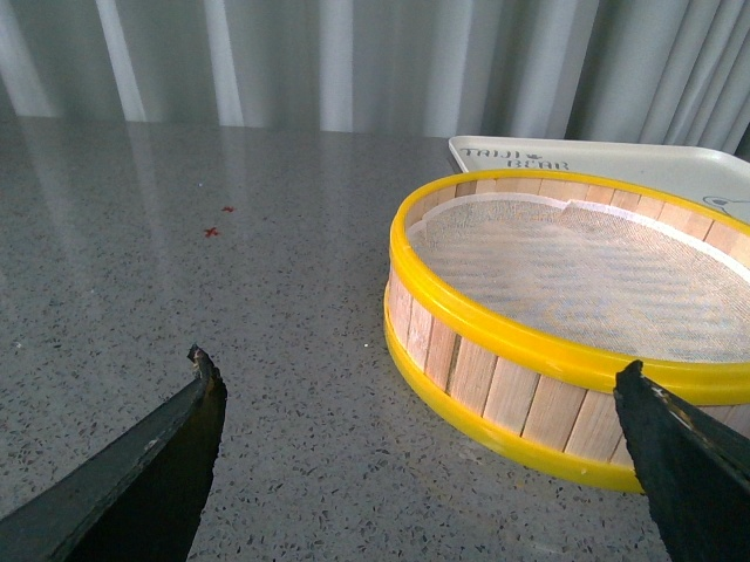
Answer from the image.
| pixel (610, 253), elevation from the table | 1 inch. |
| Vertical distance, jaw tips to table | 4 inches. |
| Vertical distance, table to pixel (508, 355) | 2 inches. |
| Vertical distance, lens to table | 7 inches. |
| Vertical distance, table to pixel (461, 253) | 1 inch. |
